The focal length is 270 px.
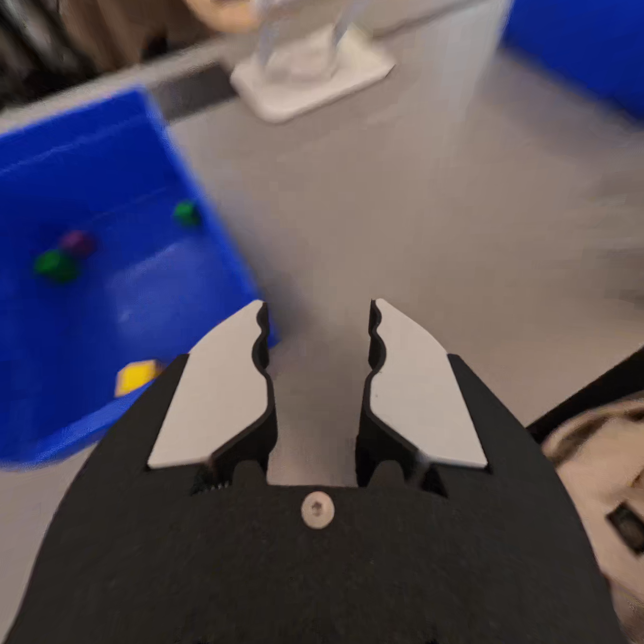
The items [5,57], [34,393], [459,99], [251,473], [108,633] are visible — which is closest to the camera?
[108,633]

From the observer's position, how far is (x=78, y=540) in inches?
1.90

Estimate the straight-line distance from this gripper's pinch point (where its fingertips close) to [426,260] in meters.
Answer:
0.201

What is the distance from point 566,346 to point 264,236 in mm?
330

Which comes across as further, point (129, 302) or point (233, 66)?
point (233, 66)

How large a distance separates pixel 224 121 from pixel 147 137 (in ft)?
0.495

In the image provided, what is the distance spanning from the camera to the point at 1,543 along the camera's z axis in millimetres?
224

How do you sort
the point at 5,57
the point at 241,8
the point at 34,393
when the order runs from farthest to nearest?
the point at 5,57 → the point at 241,8 → the point at 34,393

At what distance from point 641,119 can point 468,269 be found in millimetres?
332

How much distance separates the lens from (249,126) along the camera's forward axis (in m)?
0.399

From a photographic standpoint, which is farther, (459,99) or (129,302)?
(459,99)

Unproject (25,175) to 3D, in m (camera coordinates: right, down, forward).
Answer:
(-0.305, -0.151, 0.278)

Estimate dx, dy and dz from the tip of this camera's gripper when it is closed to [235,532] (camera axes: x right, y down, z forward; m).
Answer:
(-0.014, 0.045, -0.097)

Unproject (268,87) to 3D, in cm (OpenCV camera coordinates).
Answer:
(-8.4, -37.0, 42.6)

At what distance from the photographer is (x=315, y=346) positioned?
0.269 metres

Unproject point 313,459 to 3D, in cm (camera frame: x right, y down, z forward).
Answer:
(-0.7, 11.8, 23.3)

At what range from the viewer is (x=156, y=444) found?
0.209 ft

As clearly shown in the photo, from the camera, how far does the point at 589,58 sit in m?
0.357

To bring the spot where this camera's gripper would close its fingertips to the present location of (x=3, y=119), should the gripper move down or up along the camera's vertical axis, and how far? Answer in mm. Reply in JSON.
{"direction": "up", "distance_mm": 317}

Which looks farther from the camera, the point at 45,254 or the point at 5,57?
the point at 5,57

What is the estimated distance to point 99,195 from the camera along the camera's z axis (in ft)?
1.054

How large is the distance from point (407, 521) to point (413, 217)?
328mm

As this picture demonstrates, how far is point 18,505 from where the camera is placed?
233 millimetres

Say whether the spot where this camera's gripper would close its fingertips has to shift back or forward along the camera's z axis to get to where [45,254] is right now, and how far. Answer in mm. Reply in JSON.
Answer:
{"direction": "forward", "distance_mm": 149}

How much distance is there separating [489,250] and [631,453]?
269 millimetres

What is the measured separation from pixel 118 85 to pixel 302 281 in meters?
0.506

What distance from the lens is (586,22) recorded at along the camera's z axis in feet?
1.121
